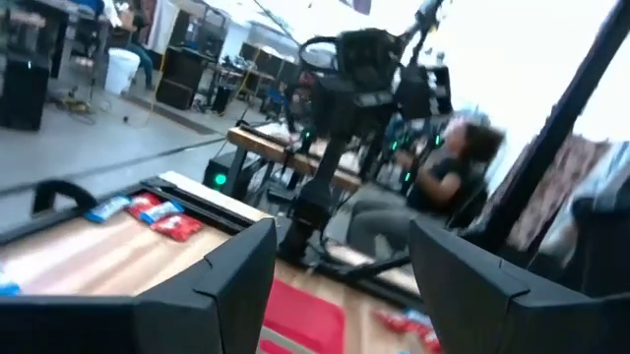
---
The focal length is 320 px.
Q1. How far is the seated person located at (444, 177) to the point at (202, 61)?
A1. 447 cm

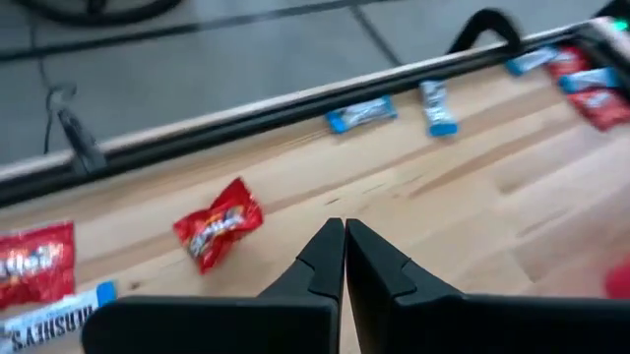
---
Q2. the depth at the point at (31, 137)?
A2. 123 cm

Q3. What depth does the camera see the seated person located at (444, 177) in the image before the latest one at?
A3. 188 cm

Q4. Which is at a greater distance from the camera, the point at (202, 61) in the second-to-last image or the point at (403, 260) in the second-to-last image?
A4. the point at (202, 61) in the second-to-last image

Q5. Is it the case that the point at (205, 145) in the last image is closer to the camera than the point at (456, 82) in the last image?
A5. yes

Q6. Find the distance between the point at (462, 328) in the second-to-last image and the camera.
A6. 8 cm

